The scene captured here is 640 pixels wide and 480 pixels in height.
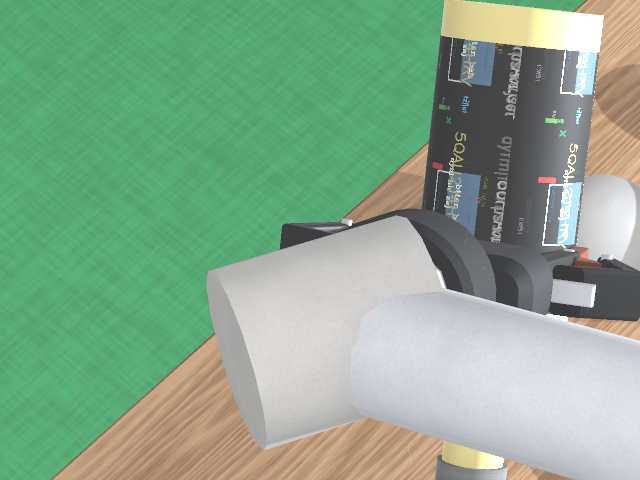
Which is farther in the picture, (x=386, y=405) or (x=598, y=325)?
(x=598, y=325)

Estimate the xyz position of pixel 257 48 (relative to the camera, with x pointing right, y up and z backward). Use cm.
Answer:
(-6.6, 20.2, -230.4)

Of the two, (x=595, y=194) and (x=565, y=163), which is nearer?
(x=565, y=163)

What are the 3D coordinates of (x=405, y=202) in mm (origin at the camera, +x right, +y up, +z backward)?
(48, 21, -1230)

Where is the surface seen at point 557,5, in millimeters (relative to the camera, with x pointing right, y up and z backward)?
(255, 252, -2341)

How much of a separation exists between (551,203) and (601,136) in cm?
38.5

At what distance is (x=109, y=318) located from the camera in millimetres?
2117

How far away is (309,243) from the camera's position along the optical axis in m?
0.667

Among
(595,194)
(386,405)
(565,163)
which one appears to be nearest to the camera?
(386,405)

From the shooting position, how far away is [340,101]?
2.266 meters

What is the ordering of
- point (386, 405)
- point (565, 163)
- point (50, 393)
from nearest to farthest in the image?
point (386, 405) < point (565, 163) < point (50, 393)

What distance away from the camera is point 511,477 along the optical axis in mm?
1135

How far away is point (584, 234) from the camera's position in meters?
1.149

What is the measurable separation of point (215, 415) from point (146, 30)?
1211mm

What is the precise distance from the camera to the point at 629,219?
114.9 cm

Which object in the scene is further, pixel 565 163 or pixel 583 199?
pixel 583 199

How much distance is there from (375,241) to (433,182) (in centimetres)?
24.1

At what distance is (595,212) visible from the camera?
45.24 inches

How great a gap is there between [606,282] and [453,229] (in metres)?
0.091

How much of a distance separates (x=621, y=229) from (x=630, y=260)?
18 mm

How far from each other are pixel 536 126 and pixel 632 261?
29.4 centimetres

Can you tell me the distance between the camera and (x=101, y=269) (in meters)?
2.148

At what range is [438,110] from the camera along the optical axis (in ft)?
2.934
